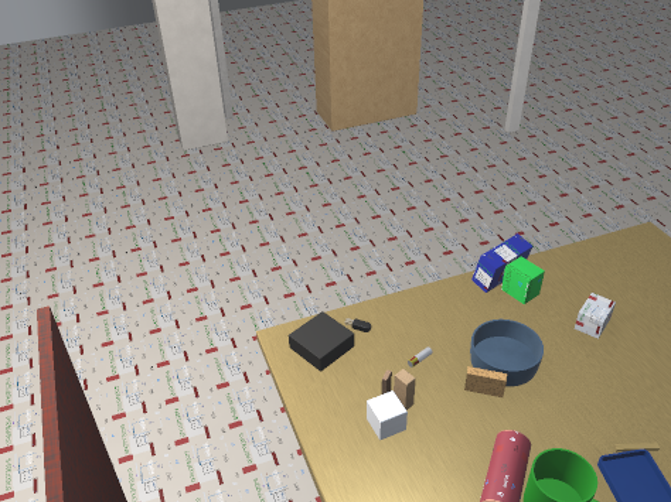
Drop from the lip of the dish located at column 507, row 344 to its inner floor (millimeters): 39
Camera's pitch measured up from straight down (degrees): 51
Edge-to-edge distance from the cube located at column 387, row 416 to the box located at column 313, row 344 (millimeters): 127
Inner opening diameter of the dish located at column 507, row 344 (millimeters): 116
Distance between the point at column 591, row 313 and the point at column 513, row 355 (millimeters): 167
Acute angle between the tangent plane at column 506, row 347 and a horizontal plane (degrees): 0
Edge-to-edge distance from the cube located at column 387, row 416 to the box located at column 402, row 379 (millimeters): 11
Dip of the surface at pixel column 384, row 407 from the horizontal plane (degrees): 0
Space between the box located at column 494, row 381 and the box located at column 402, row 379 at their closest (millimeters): 94
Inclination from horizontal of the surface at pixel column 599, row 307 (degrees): 0
